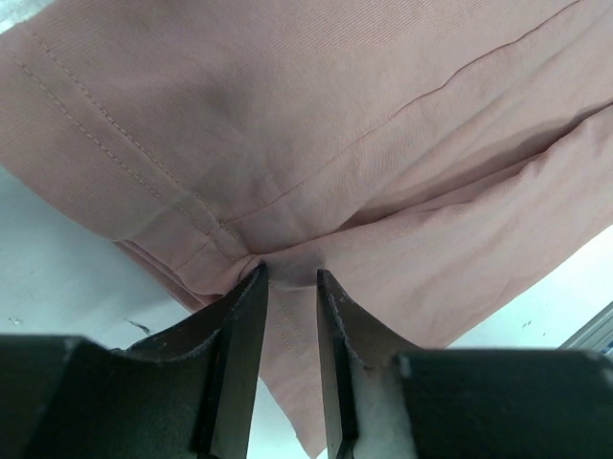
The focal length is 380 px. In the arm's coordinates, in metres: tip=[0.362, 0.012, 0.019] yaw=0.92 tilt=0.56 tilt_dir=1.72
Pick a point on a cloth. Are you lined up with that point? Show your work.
Cloth: pixel (412, 147)
Spot straight below the gripper: (286, 270)
Error right in the picture ≈ 0.053 m
Error up in the picture ≈ 0.046 m
Picture right, in the arm's axes = (cos(yaw), sin(yaw)) = (cos(0.92), sin(0.92)) = (0.606, 0.796)
Picture up, in the arm's axes = (-sin(yaw), cos(yaw)) = (-0.796, 0.606)
Move = error right × picture right + error up × picture up = 0.053 × (0.606, 0.796) + 0.046 × (-0.796, 0.606) = (-0.004, 0.070) m
New position = tip + move = (0.362, 0.012) + (-0.004, 0.070) = (0.358, 0.082) m
Distance to move = √((-0.004)² + 0.070²) = 0.070 m
Lined up (within 0.02 m)? 0.070 ≥ 0.02, so no
